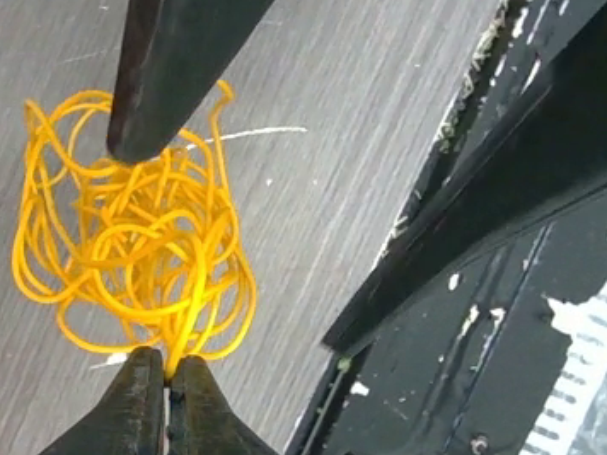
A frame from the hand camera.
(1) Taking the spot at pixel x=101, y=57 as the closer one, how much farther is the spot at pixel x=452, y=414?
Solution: 5.9 centimetres
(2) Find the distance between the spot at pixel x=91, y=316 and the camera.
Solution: 34.7 centimetres
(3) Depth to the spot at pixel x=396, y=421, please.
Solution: 39.3 centimetres
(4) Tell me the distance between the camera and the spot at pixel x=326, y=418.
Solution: 38.6 centimetres
